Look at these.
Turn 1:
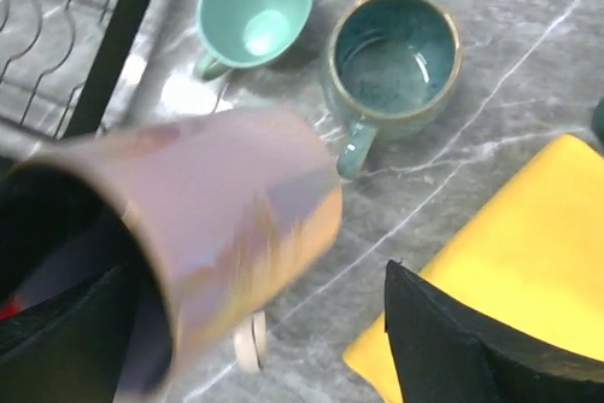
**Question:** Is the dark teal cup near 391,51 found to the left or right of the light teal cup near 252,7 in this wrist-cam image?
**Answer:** right

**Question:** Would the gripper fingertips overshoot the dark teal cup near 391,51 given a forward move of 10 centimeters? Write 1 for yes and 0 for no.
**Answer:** 0

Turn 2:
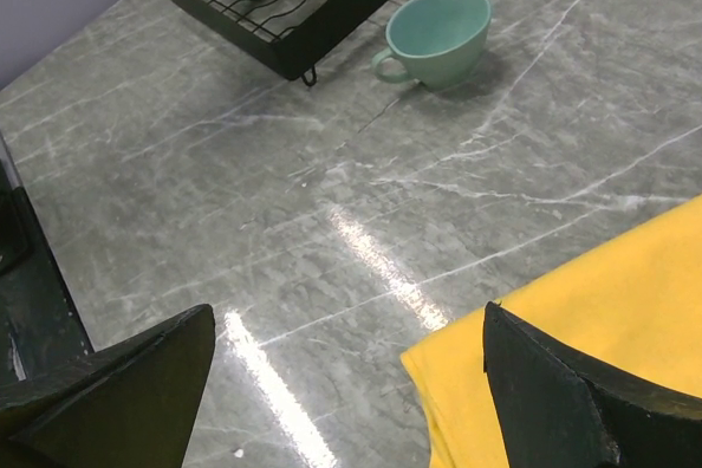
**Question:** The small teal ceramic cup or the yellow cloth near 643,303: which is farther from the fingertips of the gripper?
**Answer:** small teal ceramic cup

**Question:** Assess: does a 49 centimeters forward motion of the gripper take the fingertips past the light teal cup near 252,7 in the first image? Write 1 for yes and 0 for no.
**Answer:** 1

